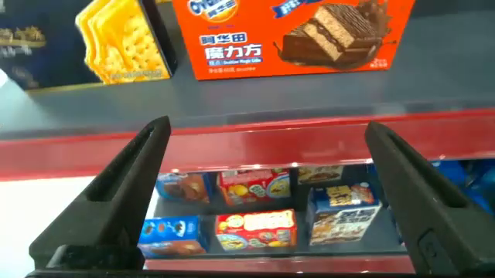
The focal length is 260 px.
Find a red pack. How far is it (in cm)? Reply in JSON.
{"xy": [248, 185], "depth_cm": 54.4}
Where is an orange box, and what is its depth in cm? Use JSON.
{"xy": [251, 38], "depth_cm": 21.8}
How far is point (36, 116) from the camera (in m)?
0.236
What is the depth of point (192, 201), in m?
0.591
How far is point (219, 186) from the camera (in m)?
0.543
